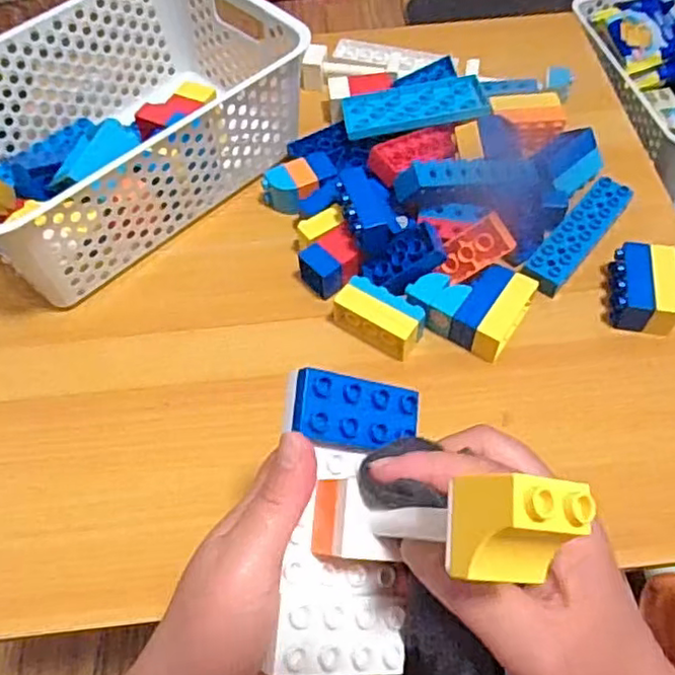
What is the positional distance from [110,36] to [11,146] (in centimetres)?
13.9

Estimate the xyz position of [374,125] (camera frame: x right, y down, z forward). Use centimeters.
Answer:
(3.3, -19.1, 58.7)

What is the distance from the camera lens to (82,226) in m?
0.480

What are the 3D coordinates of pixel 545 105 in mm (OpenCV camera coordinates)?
(195, -217, 612)

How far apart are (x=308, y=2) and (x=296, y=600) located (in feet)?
5.630

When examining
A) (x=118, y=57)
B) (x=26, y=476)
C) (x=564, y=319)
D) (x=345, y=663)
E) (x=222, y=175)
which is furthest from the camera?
(x=118, y=57)

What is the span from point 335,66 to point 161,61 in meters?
0.179

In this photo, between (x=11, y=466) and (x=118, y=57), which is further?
(x=118, y=57)

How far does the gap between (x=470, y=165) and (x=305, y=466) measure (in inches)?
13.69

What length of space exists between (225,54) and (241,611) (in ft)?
1.820

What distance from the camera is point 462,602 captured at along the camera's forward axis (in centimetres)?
24.8

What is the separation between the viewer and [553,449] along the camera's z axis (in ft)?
1.514

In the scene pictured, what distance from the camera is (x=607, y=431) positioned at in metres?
0.466

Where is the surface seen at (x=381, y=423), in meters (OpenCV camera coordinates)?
(0.021, 0.040, 0.305)

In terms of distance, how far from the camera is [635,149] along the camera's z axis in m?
0.620

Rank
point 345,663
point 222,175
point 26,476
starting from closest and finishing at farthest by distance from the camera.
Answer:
point 345,663, point 26,476, point 222,175

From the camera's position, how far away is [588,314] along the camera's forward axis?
519mm

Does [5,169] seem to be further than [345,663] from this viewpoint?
Yes

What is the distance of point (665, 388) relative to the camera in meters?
0.475

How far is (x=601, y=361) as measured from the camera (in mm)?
492

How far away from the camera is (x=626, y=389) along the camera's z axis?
0.477 m

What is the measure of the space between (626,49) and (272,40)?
493mm

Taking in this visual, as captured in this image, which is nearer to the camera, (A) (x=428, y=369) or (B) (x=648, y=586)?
(A) (x=428, y=369)
